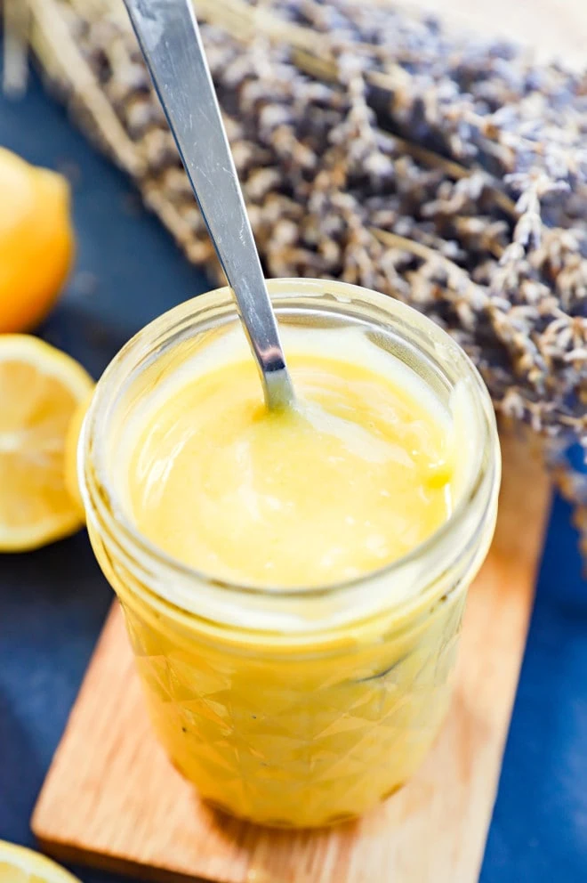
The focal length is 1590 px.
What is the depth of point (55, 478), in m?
0.380
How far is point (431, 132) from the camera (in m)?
0.376
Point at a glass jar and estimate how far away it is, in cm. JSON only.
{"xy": [293, 649], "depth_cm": 25.6}
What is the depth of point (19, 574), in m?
0.377
